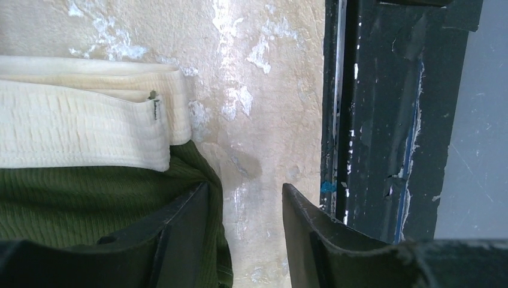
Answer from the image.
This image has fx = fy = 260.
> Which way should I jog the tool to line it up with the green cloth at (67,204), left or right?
left
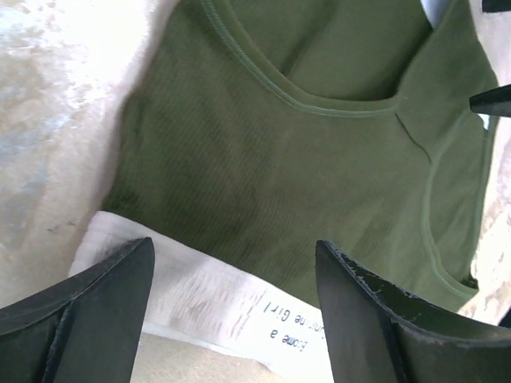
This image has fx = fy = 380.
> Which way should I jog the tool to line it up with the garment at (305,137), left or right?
right
